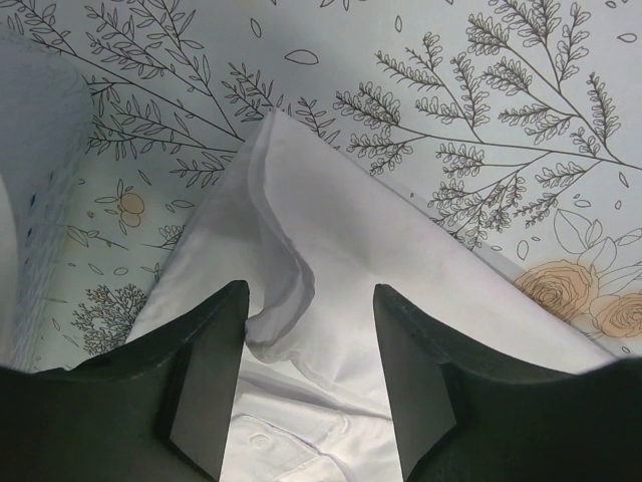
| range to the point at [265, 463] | 23.8 centimetres |
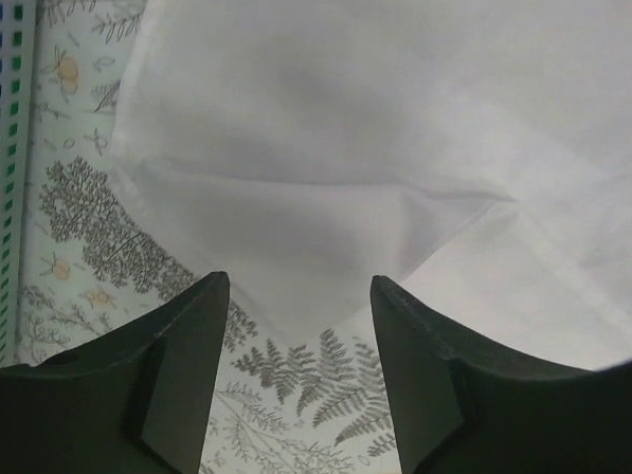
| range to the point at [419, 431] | 9.1 centimetres |
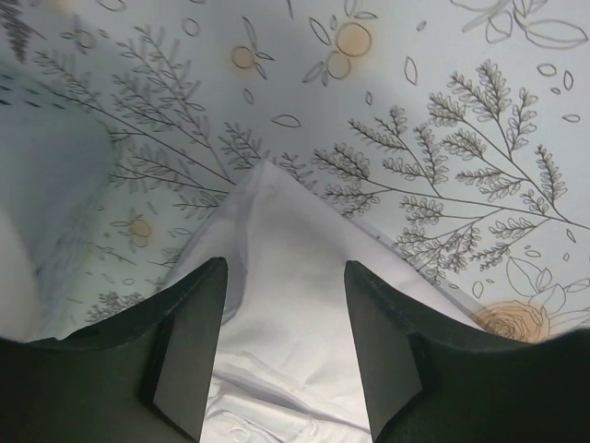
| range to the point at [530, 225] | 15.5 centimetres |
